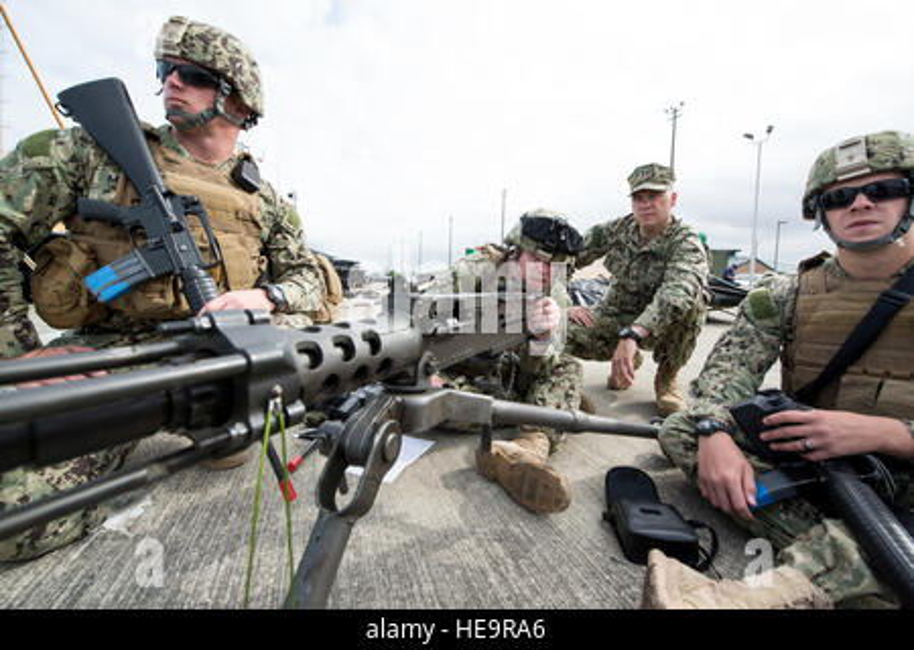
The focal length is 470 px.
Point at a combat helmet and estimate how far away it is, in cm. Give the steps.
Location: (216, 61)
Edge pixels: (171, 17), (258, 116)
Apparent size = √((258 − 171)² + (116 − 17)²) = 132 px
Real size ≈ 29.9 cm
Depth = focal length × real size / apparent size = 470 × 29.9 / 132 = 106.5 cm
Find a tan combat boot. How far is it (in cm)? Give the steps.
Location: (726, 594)
Edge pixels: (644, 583), (827, 596)
Apparent size = √((827 − 644)² + (596 − 583)²) = 183 px
Real size ≈ 24.4 cm
Depth = focal length × real size / apparent size = 470 × 24.4 / 183 = 62.7 cm
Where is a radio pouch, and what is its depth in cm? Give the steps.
Location: (650, 521)
Edge pixels: (606, 484), (707, 567)
Apparent size = √((707 − 606)² + (567 − 484)²) = 131 px
Real size ≈ 22.6 cm
Depth = focal length × real size / apparent size = 470 × 22.6 / 131 = 81.1 cm
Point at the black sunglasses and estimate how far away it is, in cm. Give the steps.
Location: (187, 74)
Edge pixels: (157, 66), (218, 82)
Apparent size = √((218 − 157)² + (82 − 66)²) = 63 px
Real size ≈ 14.0 cm
Depth = focal length × real size / apparent size = 470 × 14.0 / 63 = 104.4 cm
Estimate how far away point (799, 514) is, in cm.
79.1
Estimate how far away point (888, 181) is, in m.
0.847
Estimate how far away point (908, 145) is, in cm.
84.8
